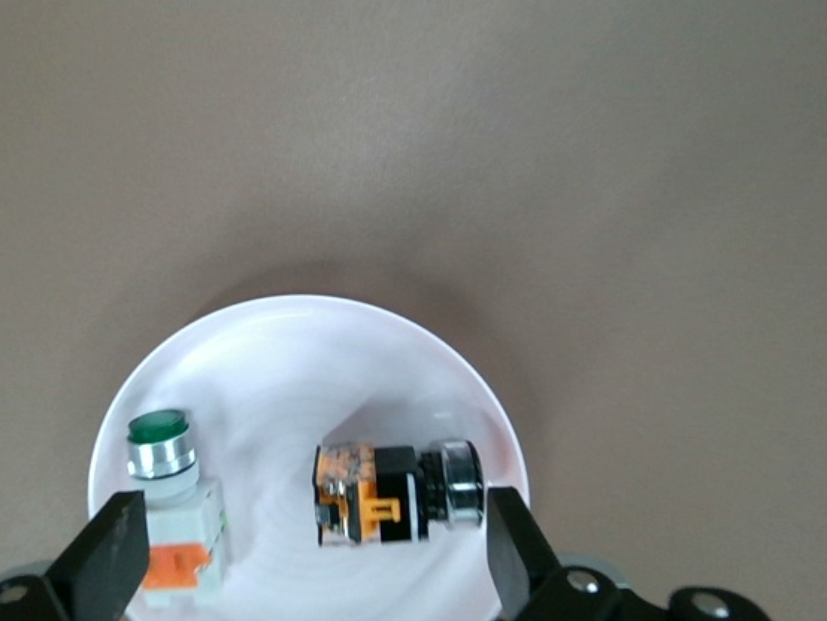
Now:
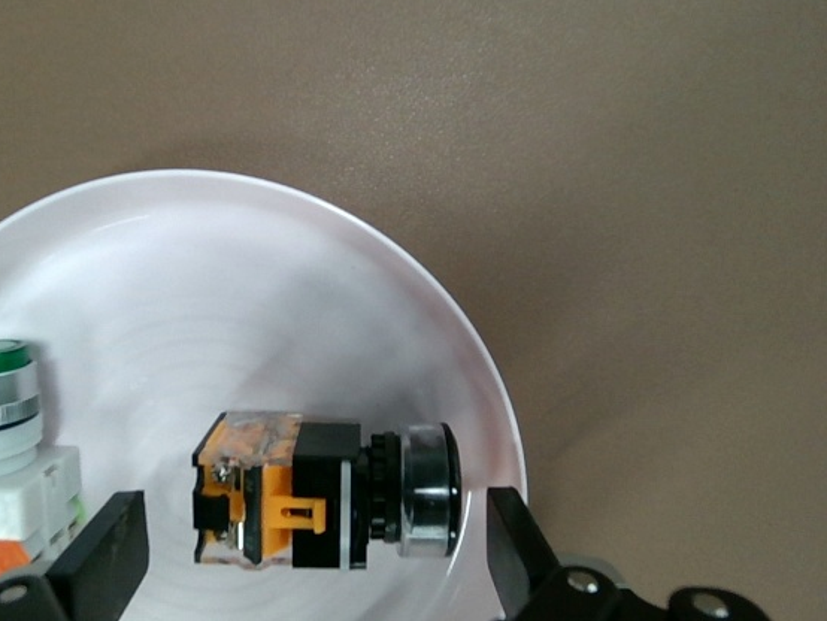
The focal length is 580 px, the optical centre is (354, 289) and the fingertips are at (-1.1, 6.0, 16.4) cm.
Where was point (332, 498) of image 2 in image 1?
[403, 498]
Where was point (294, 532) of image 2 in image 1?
[381, 521]
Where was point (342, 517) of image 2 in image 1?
[411, 509]
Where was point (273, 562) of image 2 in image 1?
[368, 541]
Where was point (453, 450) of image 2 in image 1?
[476, 459]
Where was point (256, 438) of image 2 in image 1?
[347, 463]
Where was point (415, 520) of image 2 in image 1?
[456, 506]
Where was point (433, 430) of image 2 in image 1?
[462, 447]
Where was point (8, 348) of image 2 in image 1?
[174, 419]
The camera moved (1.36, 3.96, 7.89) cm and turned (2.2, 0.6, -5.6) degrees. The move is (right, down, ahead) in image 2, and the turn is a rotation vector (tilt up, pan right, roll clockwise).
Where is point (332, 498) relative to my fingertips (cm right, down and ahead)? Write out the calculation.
Match in image 1: (403, 498)
Lens distortion: small
Corrected for the turn = (403, 498) rotated by (-2.2, -0.6, 5.6) degrees = (376, 527)
Disparity in x = 376 - 332 = 44 px
Pixels from centre = 376 - 354 = 22 px
Depth = (focal length · move right - pixels from centre · move ahead) / disparity = (580 · 1.36 - 22 · 7.89) / 44 = (788.8 - 173.58) / 44 = 615.22 / 44 = 14.0 cm
Right of the camera = (x - centre x) · depth / focal length = (332 - 354) · 14.0 / 580 = -0.5 cm
Down from the camera = (y - centre y) · depth / focal length = (498 - 289) · 14.0 / 580 = 5.0 cm
From the fingertips = (right, down, depth) - fingertips = (-0.5, 5.0, 14.0) - (-1.1, 6.0, 16.4) = (0.6, -1.0, -2.4) cm
Between the fingers? maybe
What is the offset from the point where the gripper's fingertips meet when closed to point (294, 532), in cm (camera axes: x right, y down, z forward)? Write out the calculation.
Match in image 1: (381, 521)
Lens distortion: small
Corrected for the turn = (381, 521) rotated by (-2.2, -0.6, 5.6) degrees = (351, 548)
Disparity in x = 351 - 294 = 57 px
Pixels from centre = 351 - 354 = -3 px
Depth = (focal length · move right - pixels from centre · move ahead) / disparity = (580 · 1.36 - (-3) · 7.89) / 57 = (788.8 - (-23.67)) / 57 = 812.47 / 57 = 14.3 cm
Right of the camera = (x - centre x) · depth / focal length = (294 - 354) · 14.3 / 580 = -1.5 cm
Down from the camera = (y - centre y) · depth / focal length = (532 - 289) · 14.3 / 580 = 6.0 cm
From the fingertips = (right, down, depth) - fingertips = (-1.5, 6.0, 14.3) - (-1.1, 6.0, 16.4) = (-0.4, 0.0, -2.1) cm
Between the fingers? yes
